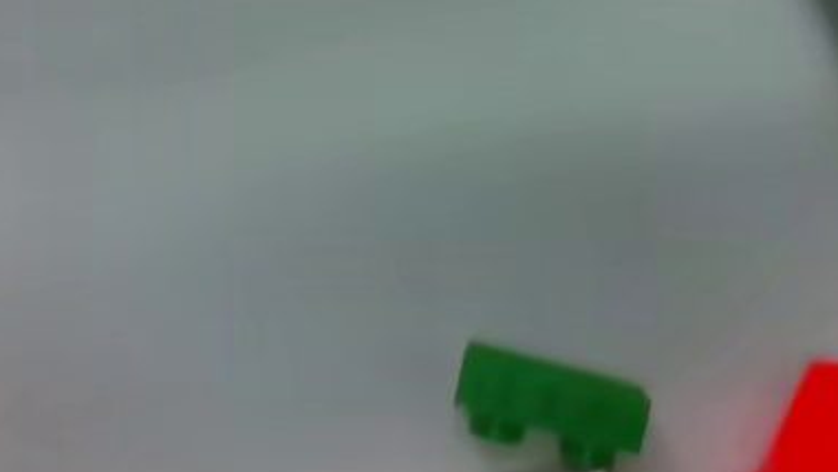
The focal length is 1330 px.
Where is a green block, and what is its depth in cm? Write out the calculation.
Position in the image: (552, 402)
Opposite edges: (457, 384), (645, 438)
Apparent size = √((645 − 457)² + (438 − 384)²) = 196 px
Real size ≈ 3.2 cm
Distance = focal length × real size / apparent size = 1330 × 3.2 / 196 = 21.7 cm
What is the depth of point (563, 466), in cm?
22.8
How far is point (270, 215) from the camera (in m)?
0.26
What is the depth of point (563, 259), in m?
0.26
